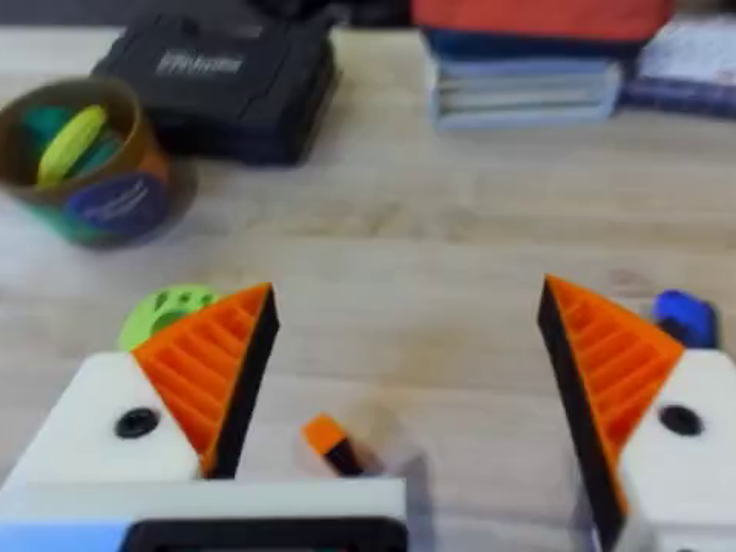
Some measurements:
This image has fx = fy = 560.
1. Checking: how far is the spot at pixel (45,485) from my camera right now?
approximately 106 mm
2. Checking: how far is the spot at pixel (471,523) from my camera right now?
approximately 371 mm
3. Checking: how far is the spot at pixel (0,344) from my camera right now?
approximately 492 mm
4. Checking: how far is the spot at pixel (621,163) from my camera right now?
approximately 520 mm
